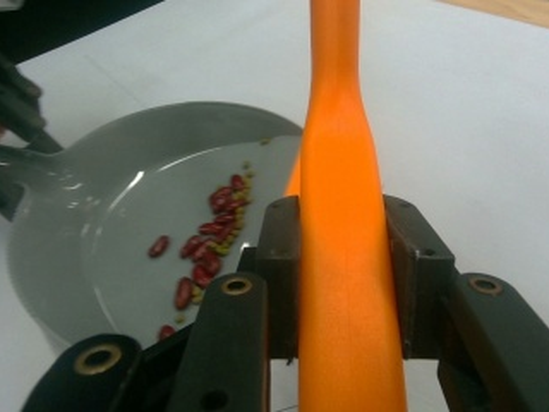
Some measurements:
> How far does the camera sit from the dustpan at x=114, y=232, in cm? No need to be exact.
Maybe 25 centimetres.
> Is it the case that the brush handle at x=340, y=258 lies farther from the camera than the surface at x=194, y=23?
No
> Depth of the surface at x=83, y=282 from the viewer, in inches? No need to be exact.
Around 9 inches.
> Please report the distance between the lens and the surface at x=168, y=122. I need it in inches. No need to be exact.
About 11 inches from the camera.
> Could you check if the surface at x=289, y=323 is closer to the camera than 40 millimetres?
No
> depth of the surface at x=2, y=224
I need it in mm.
277 millimetres from the camera.
